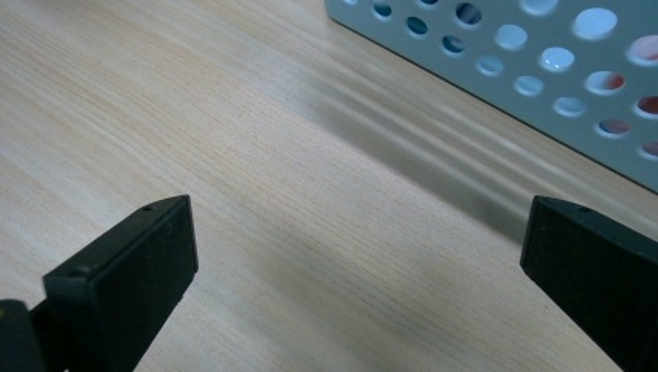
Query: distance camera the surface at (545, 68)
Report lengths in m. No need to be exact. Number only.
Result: 0.11
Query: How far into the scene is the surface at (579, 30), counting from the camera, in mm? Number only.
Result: 91
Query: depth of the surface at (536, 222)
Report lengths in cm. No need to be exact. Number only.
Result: 8
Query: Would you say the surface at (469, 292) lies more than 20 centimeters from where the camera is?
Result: no
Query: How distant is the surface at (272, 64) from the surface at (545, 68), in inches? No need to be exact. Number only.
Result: 4
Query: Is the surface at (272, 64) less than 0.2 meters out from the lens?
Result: yes
